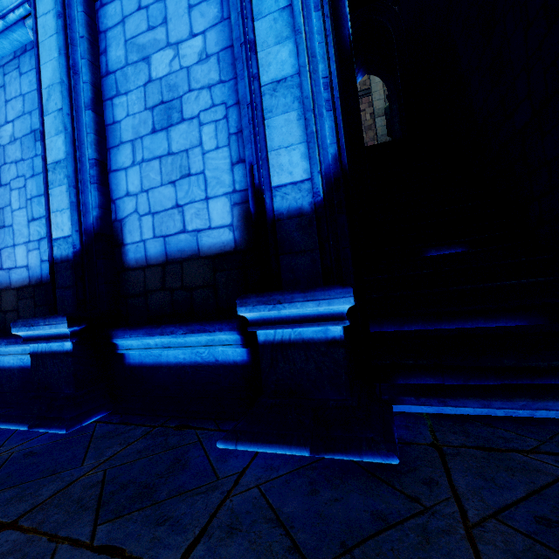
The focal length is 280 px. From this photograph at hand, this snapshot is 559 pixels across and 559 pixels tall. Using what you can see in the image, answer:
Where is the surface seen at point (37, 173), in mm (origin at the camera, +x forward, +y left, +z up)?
(4312, 3726, 1637)

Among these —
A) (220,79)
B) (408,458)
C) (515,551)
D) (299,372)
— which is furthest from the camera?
(220,79)

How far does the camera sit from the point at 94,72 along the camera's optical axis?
3.81m

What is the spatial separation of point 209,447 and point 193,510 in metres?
0.67

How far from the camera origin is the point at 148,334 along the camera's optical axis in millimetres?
3156

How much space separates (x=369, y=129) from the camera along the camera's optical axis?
17797mm

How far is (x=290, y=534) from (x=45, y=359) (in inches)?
137

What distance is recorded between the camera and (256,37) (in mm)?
2721

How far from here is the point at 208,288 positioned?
10.8 ft

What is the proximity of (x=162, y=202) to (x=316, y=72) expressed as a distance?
7.41 ft

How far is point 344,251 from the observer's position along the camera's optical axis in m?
2.59

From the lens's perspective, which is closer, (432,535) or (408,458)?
(432,535)

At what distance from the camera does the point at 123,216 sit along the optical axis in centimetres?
374

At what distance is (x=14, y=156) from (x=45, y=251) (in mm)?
1745

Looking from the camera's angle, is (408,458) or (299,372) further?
(299,372)

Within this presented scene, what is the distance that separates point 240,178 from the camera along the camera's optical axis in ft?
10.4

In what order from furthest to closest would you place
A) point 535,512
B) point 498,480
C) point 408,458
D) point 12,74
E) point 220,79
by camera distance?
point 12,74, point 220,79, point 408,458, point 498,480, point 535,512

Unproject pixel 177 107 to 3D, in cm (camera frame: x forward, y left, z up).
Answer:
(347, 126, 213)

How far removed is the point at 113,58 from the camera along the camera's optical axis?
382 cm

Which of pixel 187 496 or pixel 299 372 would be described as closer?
pixel 187 496

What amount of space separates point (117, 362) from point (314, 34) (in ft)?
13.8

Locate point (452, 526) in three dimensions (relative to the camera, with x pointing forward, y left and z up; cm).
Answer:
(134, -83, -118)

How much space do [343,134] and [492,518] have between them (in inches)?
125
